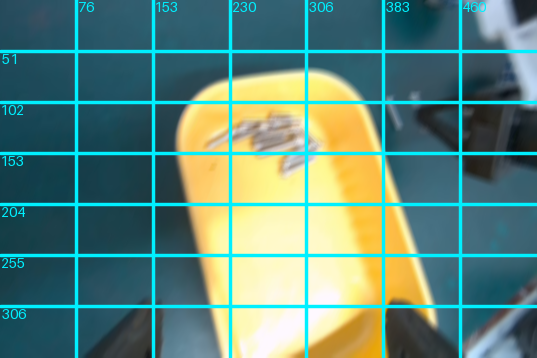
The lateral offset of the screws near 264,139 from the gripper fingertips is 1cm to the left.
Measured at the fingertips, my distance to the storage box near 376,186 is 18cm.
